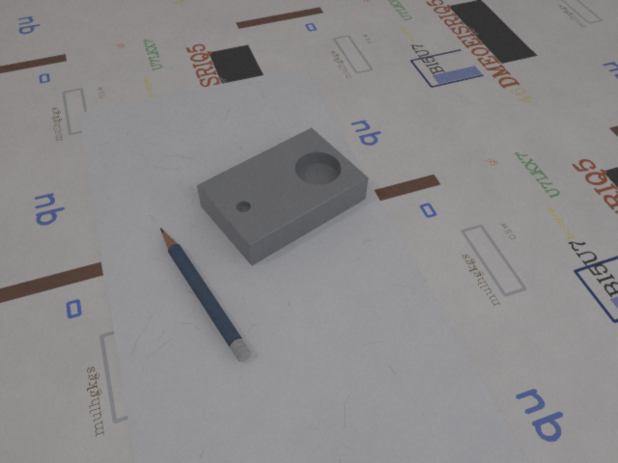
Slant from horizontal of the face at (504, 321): 0°
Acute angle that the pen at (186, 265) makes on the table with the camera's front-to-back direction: 35°
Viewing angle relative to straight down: 39°
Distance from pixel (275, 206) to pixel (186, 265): 0.07 metres
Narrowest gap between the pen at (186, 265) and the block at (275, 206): 0.03 metres
